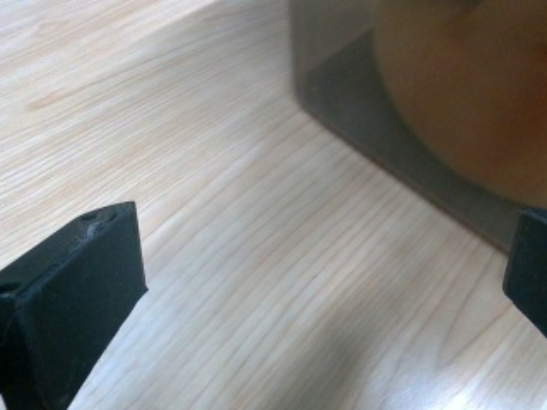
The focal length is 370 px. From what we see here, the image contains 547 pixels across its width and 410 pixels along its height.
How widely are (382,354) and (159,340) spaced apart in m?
0.085

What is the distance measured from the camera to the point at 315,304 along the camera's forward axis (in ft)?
0.491

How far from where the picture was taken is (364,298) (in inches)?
5.95

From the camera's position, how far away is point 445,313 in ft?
0.486

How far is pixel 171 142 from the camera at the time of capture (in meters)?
0.191

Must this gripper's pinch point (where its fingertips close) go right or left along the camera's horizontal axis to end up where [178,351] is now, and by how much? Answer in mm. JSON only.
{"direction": "left", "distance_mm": 50}

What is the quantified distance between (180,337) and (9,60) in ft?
0.639

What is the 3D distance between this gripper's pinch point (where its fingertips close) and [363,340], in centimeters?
5.8

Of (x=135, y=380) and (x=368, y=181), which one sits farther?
(x=368, y=181)

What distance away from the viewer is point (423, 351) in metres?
0.141

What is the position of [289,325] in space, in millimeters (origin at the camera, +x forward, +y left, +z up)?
(146, -7, -47)

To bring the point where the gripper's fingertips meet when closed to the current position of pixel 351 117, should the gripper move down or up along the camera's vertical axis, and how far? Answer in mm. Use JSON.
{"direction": "up", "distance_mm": 51}

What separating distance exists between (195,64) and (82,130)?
2.92 inches

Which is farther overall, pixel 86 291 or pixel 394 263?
pixel 394 263

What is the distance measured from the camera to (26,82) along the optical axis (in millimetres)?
212

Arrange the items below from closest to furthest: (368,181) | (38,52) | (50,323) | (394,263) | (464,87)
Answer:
(50,323) < (464,87) < (394,263) < (368,181) < (38,52)

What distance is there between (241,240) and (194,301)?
33 millimetres

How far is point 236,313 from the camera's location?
0.485ft

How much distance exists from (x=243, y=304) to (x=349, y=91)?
0.107m

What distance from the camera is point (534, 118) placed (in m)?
0.121

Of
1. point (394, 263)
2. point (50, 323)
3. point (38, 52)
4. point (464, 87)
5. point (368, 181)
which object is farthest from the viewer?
point (38, 52)

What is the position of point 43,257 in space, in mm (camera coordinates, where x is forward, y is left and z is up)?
(66, 40, -9)

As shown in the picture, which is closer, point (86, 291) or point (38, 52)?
point (86, 291)

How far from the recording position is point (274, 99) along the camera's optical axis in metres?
0.207

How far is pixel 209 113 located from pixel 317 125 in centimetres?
5.8

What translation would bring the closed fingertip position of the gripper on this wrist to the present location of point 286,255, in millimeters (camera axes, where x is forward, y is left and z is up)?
(47, 9, -14)

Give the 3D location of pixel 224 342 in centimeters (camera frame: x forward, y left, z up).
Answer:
(14.2, 1.8, -5.3)
